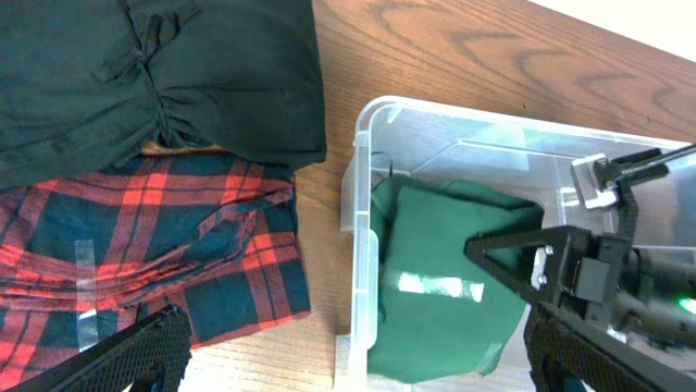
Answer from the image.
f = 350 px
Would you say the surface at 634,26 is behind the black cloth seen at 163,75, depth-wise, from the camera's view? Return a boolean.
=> true
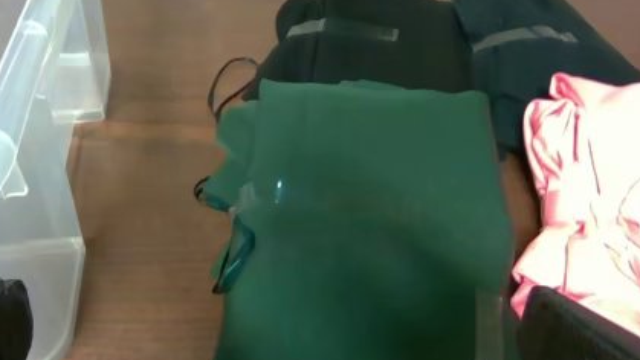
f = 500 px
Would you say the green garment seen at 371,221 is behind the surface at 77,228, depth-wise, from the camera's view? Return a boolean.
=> false
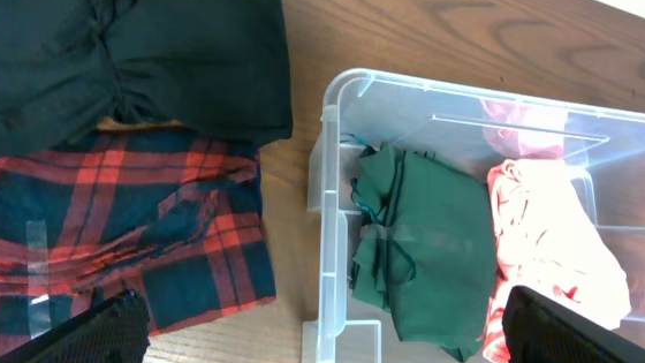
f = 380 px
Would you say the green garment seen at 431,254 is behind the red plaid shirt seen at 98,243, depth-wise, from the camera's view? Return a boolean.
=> true
